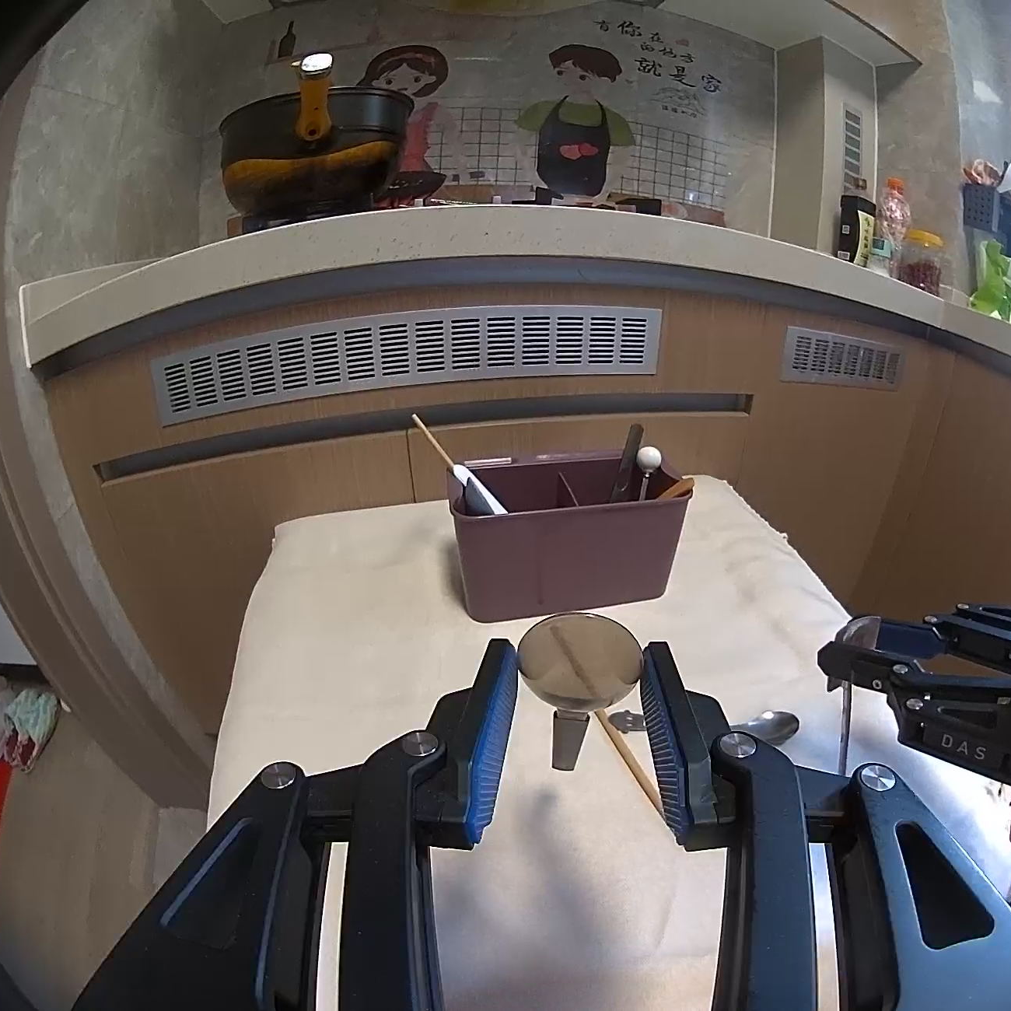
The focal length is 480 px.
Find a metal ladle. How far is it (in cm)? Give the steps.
Position in the image: (578, 658)
Endpoints: (519, 644), (605, 709)
Span in pixels = √((605 − 519)² + (709 − 644)²) = 108 px
True span ≈ 2.9 cm
Depth = focal length × true span ÷ span in pixels = 480 × 2.9 ÷ 108 = 12.9 cm
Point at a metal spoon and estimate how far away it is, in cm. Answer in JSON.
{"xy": [769, 725], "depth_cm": 29.8}
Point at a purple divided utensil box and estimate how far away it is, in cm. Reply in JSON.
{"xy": [567, 537], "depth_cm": 35.4}
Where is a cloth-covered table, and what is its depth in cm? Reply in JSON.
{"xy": [357, 623], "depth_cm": 36.9}
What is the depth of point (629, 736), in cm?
29.8
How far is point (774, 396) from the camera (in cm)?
60.6
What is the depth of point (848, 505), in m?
0.774
